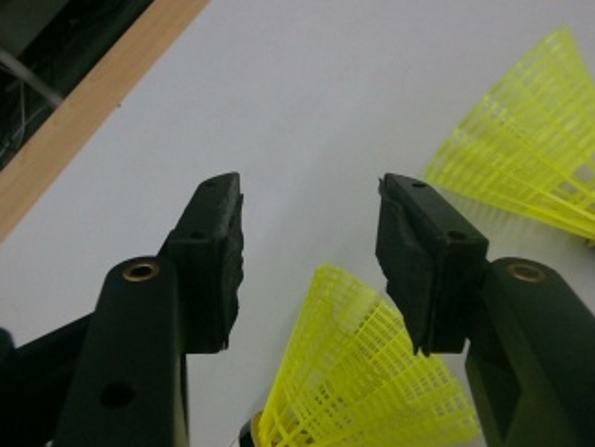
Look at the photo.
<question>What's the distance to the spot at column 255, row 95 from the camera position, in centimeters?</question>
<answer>approx. 23.8 centimeters</answer>
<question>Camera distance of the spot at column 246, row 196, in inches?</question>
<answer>approx. 8.2 inches</answer>
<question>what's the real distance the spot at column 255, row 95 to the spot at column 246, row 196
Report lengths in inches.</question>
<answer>approx. 2.7 inches</answer>
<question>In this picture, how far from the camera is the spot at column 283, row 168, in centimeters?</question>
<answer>approx. 20.9 centimeters</answer>
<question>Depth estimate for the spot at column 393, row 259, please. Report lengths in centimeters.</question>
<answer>approx. 10.3 centimeters</answer>
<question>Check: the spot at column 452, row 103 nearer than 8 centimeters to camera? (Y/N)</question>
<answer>N</answer>
